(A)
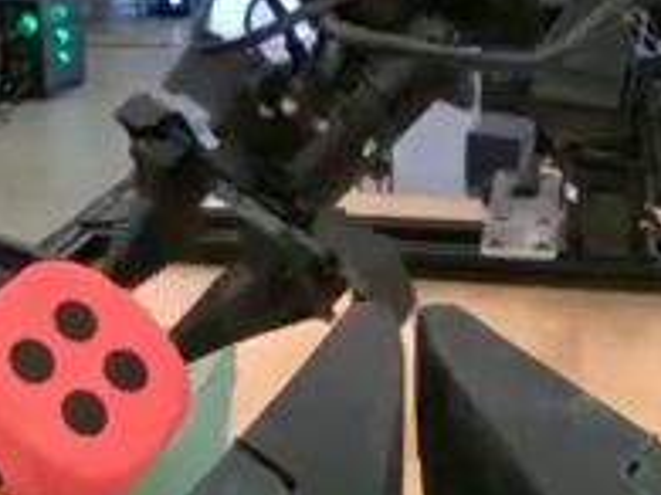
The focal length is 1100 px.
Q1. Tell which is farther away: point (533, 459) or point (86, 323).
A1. point (86, 323)

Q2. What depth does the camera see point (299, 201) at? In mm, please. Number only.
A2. 486

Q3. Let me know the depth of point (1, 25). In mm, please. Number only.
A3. 4554

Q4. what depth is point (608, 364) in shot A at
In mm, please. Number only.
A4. 625

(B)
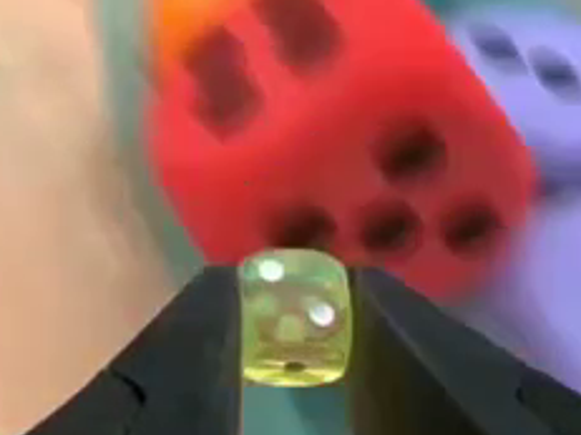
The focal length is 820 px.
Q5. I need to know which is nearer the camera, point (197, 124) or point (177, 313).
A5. point (177, 313)

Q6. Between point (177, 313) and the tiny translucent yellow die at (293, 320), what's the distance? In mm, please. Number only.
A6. 18

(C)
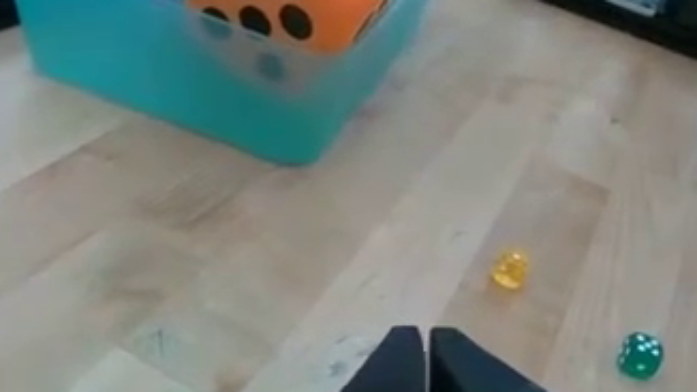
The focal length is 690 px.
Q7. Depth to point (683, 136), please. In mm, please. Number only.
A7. 471

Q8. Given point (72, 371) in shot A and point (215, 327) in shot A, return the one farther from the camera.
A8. point (215, 327) in shot A

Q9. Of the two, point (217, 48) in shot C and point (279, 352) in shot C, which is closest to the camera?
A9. point (279, 352) in shot C

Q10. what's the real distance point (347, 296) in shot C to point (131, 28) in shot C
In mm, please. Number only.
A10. 164

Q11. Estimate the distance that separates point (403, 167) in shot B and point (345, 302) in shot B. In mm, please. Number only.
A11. 103

